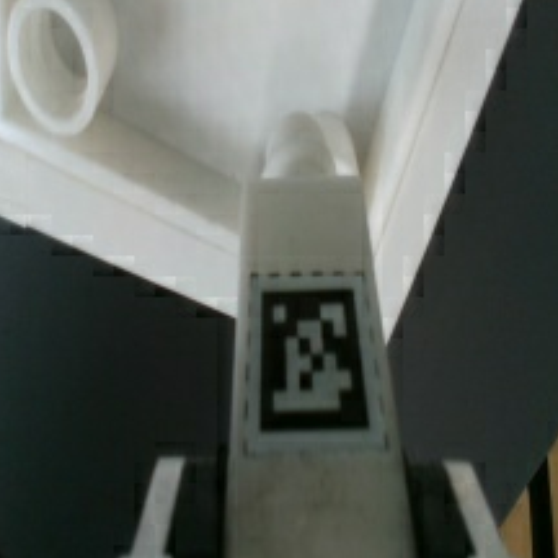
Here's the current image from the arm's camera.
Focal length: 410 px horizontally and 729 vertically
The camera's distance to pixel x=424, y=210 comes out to 0.182 meters.
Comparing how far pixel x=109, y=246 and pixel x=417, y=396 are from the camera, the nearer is pixel x=109, y=246.
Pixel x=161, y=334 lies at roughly 0.242 meters from the camera.
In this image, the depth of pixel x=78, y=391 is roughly 0.257 meters.
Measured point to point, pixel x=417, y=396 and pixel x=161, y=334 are 0.162 meters apart.
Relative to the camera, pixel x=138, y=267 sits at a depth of 0.193 meters.
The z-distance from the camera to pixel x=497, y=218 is 0.218 meters.
